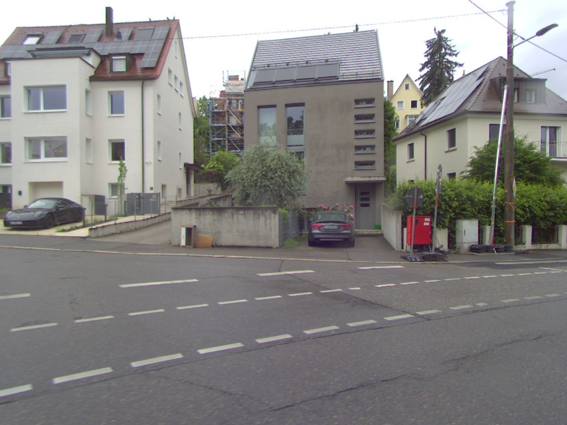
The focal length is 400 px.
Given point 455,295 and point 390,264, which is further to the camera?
point 390,264

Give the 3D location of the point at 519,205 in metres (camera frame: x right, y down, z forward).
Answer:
(9.90, -0.26, 17.26)

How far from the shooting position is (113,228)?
18027mm

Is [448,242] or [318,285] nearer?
[318,285]

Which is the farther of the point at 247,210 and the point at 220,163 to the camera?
the point at 220,163

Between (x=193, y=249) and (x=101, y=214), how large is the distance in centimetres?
1193

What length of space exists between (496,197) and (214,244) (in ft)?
36.9

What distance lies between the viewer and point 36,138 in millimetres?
26115

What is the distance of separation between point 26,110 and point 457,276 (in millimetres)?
26019

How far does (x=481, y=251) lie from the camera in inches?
565

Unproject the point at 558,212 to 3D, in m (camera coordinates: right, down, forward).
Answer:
(12.18, 0.02, 18.25)

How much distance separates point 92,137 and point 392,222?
20.2m

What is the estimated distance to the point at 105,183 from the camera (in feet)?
83.8

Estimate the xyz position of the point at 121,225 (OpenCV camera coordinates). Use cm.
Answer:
(-775, 58, 1875)

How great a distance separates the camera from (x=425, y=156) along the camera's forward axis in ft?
105

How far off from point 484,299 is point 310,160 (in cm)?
1625

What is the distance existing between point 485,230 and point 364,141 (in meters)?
8.31

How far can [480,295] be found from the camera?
717cm

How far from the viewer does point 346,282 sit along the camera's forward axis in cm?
787

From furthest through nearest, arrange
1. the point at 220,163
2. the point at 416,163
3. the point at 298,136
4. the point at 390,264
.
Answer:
the point at 220,163 > the point at 416,163 > the point at 298,136 > the point at 390,264

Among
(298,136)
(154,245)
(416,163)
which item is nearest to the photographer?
(154,245)

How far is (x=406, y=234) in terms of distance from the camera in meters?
14.5

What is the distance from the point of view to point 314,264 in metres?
10.2
